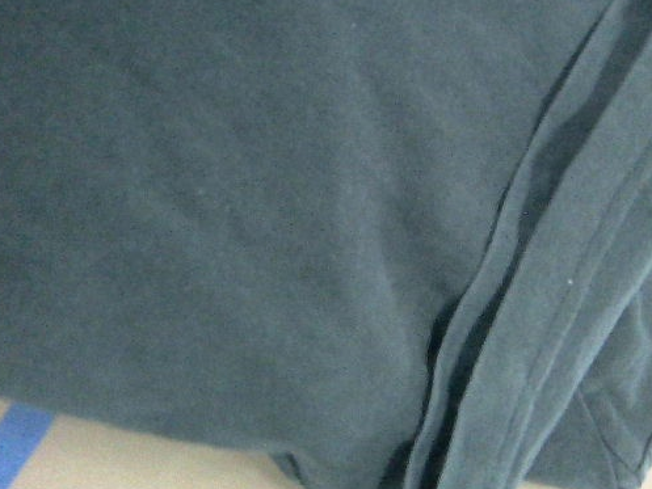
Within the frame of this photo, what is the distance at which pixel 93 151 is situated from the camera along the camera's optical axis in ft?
0.375

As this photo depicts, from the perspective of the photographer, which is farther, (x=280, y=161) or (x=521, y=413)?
(x=521, y=413)

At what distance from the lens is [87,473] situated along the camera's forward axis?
0.146m

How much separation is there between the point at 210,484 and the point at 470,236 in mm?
90

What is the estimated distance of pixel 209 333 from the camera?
0.125m

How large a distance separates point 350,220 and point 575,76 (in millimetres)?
76

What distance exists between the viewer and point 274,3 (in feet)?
0.408

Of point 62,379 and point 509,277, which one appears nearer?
point 62,379

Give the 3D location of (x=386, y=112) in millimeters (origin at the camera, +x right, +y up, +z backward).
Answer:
(14, 31, -139)

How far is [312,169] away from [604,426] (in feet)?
0.414

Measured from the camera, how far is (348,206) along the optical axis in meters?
0.136

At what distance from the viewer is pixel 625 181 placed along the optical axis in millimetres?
157

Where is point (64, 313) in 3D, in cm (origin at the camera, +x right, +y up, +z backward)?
(-4.7, -1.2, -11.3)

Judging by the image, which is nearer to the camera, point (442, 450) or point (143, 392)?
point (143, 392)

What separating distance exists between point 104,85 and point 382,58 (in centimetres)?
5.9

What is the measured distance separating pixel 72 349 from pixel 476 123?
0.344 ft

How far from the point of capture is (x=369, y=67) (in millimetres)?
135

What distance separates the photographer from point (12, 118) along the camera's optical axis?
0.110m

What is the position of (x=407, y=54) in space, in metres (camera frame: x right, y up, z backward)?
(0.019, 0.044, -0.139)

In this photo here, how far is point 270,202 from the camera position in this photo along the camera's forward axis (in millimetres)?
130

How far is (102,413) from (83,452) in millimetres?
31
